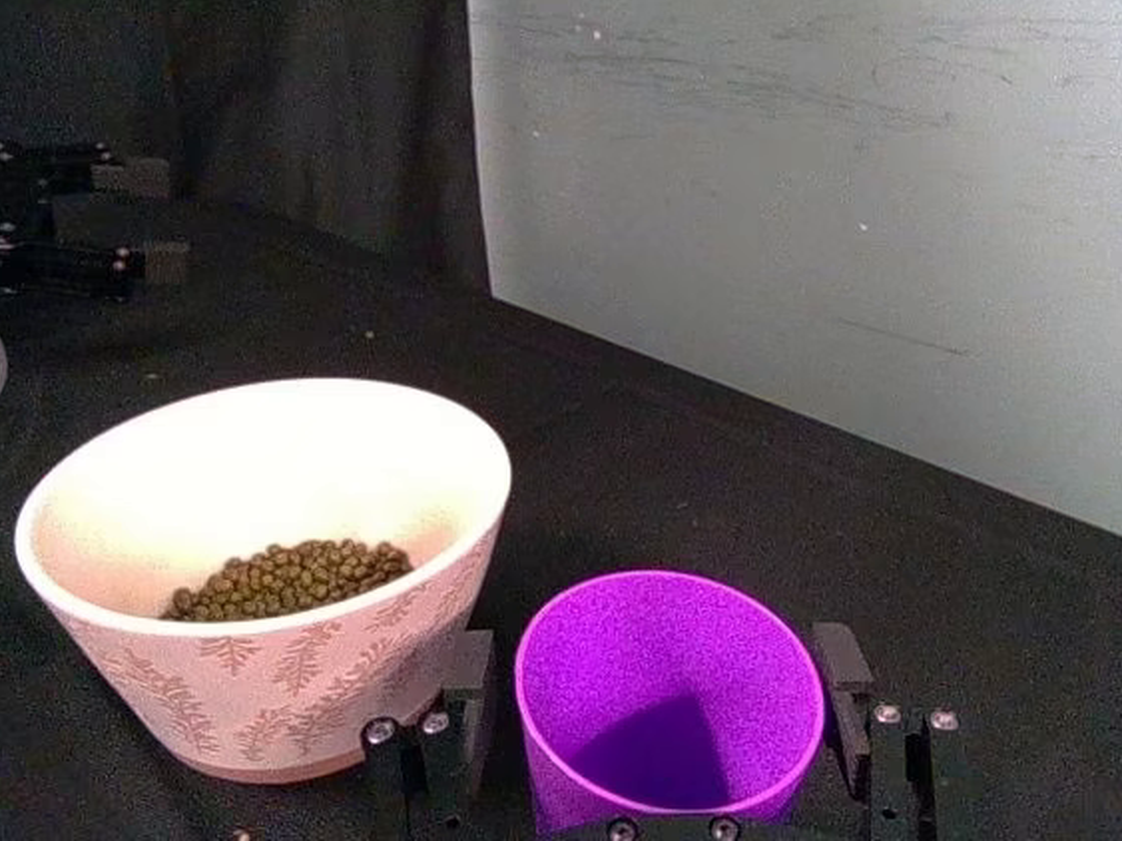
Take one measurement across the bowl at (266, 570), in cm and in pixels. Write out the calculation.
Real size ≈ 12.8 cm
Opposite edges: (115, 687), (466, 408)
Apparent size = √((466 − 115)² + (687 − 408)²) = 448 px
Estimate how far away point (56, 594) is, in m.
0.181
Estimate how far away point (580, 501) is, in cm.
37.2
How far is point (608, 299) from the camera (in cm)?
92.8
